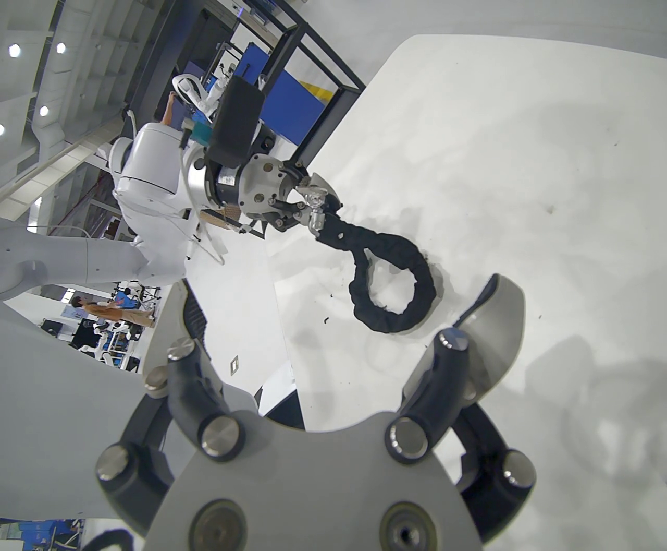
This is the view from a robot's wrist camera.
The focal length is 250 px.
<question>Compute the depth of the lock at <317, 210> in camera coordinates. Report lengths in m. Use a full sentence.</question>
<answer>Relative to the camera, the lock at <317, 210> sits at a depth of 0.264 m.</answer>
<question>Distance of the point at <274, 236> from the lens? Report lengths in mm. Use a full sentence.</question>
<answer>In this image, the depth of the point at <274, 236> is roughly 675 mm.</answer>
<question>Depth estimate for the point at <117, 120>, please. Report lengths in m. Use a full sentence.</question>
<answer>Along the camera's viewing axis, the point at <117, 120> is 5.689 m out.</answer>
